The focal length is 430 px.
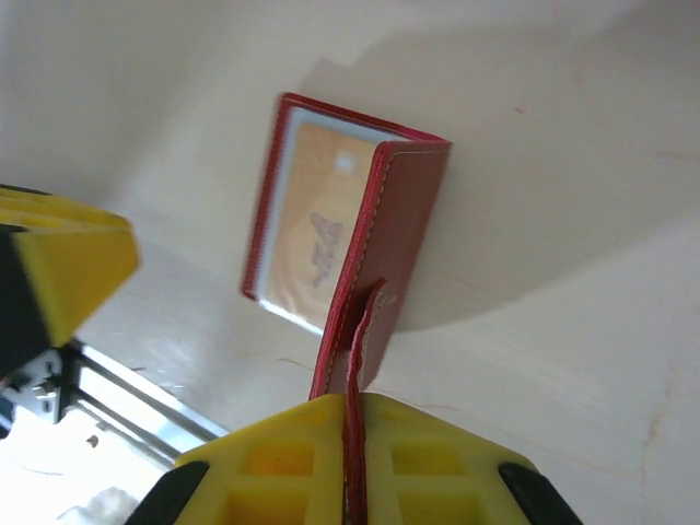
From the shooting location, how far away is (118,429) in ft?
0.98

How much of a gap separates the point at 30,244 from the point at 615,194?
191 mm

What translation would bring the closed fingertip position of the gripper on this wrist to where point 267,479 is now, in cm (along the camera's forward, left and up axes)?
(-3.5, 1.3, 0.4)

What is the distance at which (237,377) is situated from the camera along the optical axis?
247mm

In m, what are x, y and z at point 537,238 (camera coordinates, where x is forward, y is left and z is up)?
(0.171, -0.076, 0.009)

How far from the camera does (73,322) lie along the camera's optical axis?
12.9cm

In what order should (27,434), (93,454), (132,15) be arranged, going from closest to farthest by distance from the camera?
(132,15) < (93,454) < (27,434)

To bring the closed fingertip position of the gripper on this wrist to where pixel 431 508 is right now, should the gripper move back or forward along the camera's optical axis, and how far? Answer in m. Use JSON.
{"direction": "back", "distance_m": 0.035}

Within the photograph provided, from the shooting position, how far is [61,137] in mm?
256

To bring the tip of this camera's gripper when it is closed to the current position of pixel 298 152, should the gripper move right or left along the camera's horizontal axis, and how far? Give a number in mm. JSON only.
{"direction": "left", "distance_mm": 23}

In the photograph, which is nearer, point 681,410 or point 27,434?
point 681,410

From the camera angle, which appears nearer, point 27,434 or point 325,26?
point 325,26

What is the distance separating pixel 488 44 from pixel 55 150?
0.831 ft

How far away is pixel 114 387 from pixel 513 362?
0.26 meters

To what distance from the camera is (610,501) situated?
18.4cm

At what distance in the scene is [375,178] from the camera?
0.368 feet

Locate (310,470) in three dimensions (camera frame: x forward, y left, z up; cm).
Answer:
(7.1, 0.6, -3.5)

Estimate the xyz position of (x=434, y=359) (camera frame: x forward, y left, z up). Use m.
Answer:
(0.198, -0.040, -0.045)

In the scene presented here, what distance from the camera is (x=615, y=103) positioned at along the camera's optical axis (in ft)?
0.50

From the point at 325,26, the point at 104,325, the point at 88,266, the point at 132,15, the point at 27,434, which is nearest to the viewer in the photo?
the point at 88,266

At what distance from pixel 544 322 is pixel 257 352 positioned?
0.481 feet

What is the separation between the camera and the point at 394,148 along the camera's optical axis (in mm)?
117

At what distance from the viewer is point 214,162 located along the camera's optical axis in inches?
8.65

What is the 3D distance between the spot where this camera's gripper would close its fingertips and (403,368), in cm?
11.3

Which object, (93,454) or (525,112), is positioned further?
(93,454)

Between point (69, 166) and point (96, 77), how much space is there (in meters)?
0.06

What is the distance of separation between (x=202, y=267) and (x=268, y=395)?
0.08 metres
